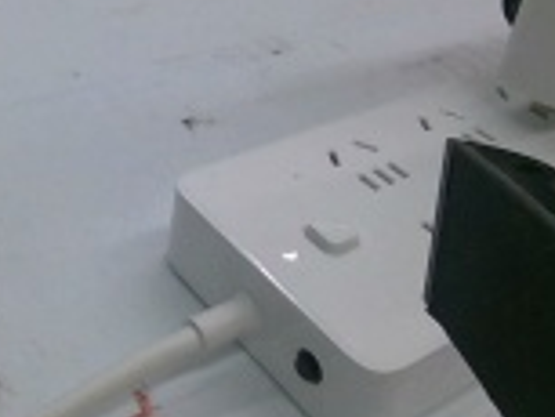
<question>Which of these two is further from the camera: the point at 136,226, the point at 139,128?</question>
<answer>The point at 139,128</answer>
<question>How far apart are the point at 244,117 and the point at 38,328 in real space, point to point?</question>
<answer>Approx. 13.6 centimetres</answer>
<question>which is deeper the point at 48,175 or the point at 38,328</question>
<answer>The point at 48,175</answer>
<question>If you measured from the camera, how much farther would the point at 223,96 be than the point at 92,230?</question>
<answer>Approx. 7.8 centimetres</answer>
